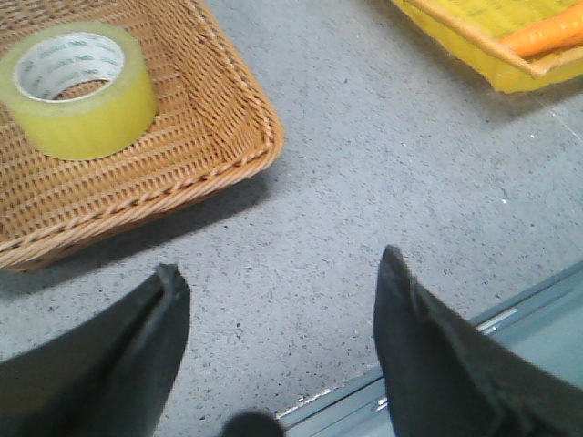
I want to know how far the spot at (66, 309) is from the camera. roughly 12.1 inches
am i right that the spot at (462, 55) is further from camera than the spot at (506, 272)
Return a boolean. true
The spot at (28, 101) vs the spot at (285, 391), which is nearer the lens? the spot at (285, 391)
